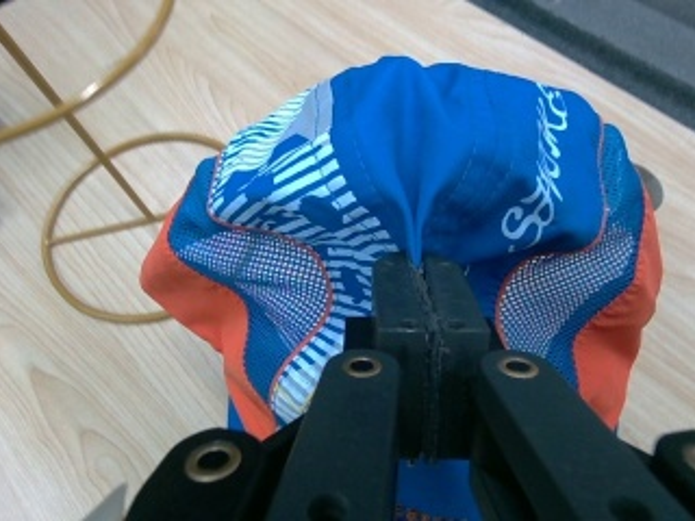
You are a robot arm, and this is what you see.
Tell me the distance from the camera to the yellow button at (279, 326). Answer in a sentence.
This photo doesn't show any yellow button.

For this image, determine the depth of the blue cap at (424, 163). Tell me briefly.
Around 5.0 inches.

